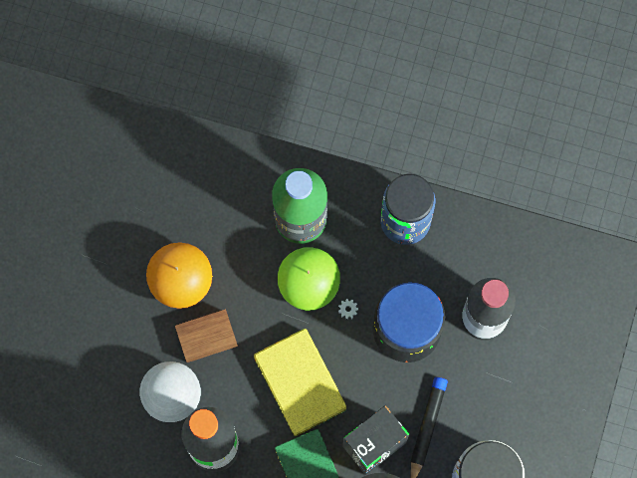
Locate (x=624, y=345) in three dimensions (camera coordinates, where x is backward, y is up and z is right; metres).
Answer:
(-2.461, -0.128, 0.369)

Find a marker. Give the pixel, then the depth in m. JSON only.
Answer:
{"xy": [427, 425], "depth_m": 2.425}

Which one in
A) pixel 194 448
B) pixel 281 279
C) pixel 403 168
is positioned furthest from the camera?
pixel 403 168

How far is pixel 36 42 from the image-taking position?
3.211m

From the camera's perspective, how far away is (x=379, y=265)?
2482 mm

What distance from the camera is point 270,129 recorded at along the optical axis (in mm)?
3180

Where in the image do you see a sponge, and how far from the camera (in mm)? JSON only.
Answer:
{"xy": [300, 382], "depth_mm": 2428}

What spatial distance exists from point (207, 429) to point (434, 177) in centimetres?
104.5

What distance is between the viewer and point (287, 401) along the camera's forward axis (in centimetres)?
242.3

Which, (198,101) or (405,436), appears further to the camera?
(198,101)

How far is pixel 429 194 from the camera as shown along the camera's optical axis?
2.369 metres

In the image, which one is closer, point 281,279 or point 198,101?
point 281,279

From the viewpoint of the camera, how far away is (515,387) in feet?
8.040

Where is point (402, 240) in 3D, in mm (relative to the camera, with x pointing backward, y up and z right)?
(-2460, -2, 101)

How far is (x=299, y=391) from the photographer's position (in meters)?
2.426

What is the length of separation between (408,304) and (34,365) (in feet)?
1.518

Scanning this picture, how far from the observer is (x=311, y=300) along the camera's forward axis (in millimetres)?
2416

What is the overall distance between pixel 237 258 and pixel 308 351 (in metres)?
0.148

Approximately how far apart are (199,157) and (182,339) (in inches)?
9.10
